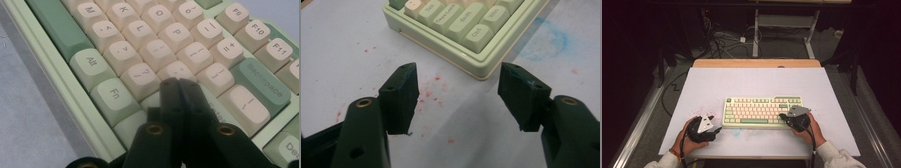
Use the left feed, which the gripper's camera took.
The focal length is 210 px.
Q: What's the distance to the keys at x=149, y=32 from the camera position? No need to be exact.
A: 13 centimeters
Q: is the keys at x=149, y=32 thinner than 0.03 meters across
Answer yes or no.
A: yes
